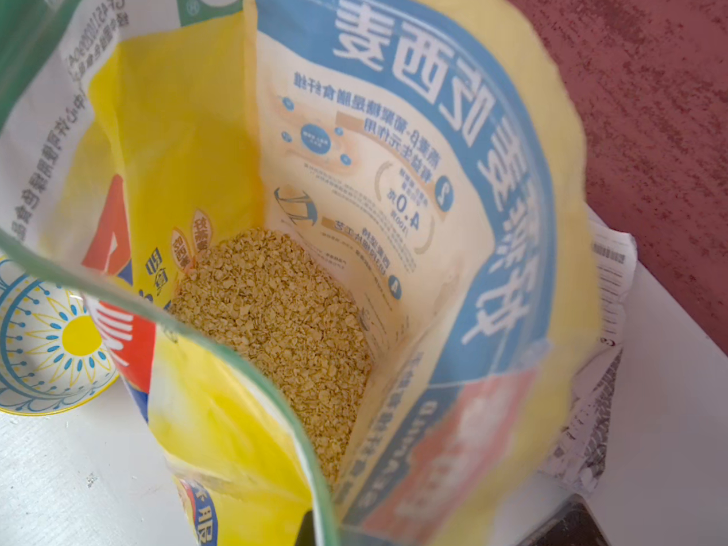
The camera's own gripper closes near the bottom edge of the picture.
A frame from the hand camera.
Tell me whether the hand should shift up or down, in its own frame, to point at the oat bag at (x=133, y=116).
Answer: up
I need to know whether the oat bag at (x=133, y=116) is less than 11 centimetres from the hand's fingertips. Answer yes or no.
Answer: no
